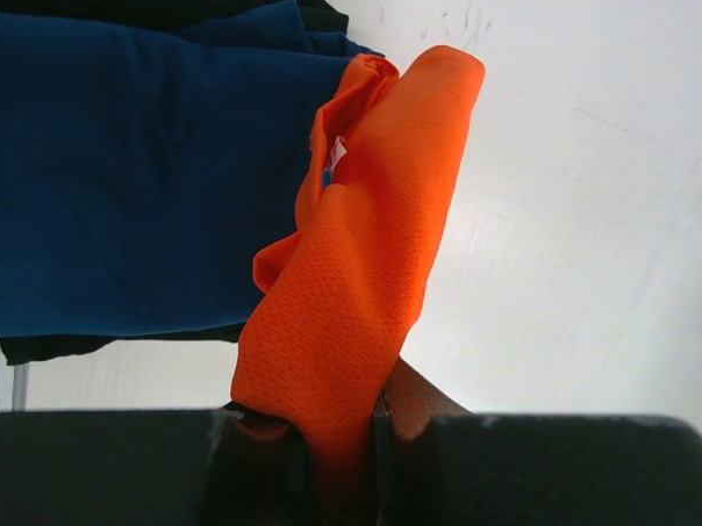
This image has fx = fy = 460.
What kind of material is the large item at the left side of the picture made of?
Fabric
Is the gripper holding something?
Yes
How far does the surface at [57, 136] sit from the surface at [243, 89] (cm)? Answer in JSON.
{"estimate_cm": 9.1}
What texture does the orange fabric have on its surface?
Small dimples, like mesh
